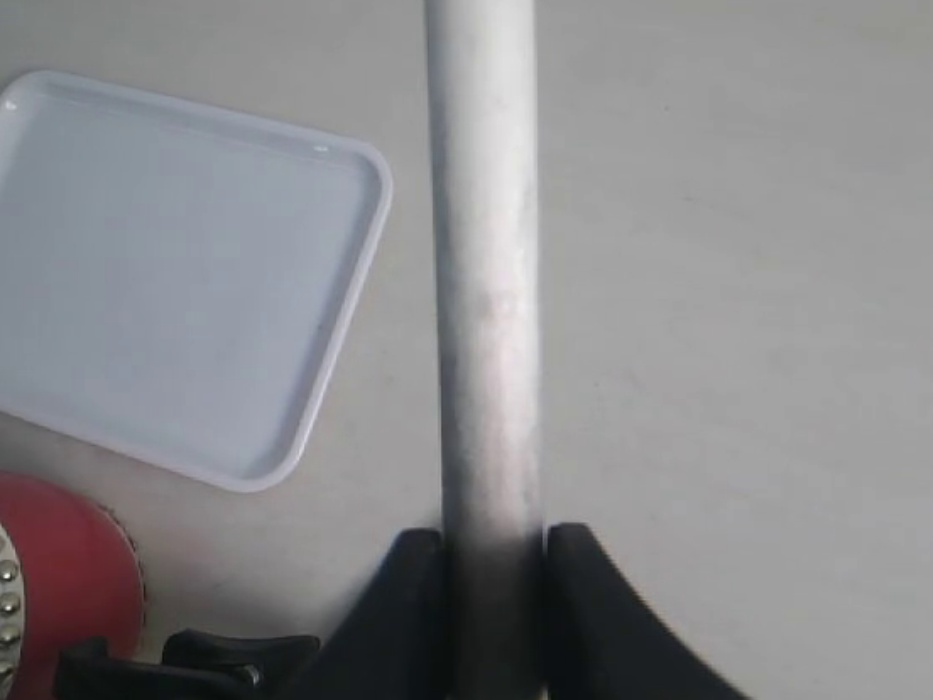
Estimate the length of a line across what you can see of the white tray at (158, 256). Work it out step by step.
Physical size ≈ 19.9 cm
Edges: (90, 441), (202, 105)
Size in the image = √((202 − 90)² + (441 − 105)²) = 354 px
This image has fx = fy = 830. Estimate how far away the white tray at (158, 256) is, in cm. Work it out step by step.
Depth = focal length × physical size / size in the image = 830 × 19.9 / 354 = 46.7 cm
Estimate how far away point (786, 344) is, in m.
0.394
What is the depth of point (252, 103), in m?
0.483
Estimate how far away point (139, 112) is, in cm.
49.6
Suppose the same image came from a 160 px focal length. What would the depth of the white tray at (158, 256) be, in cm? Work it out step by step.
Depth = focal length × physical size / size in the image = 160 × 19.9 / 354 = 9.0 cm
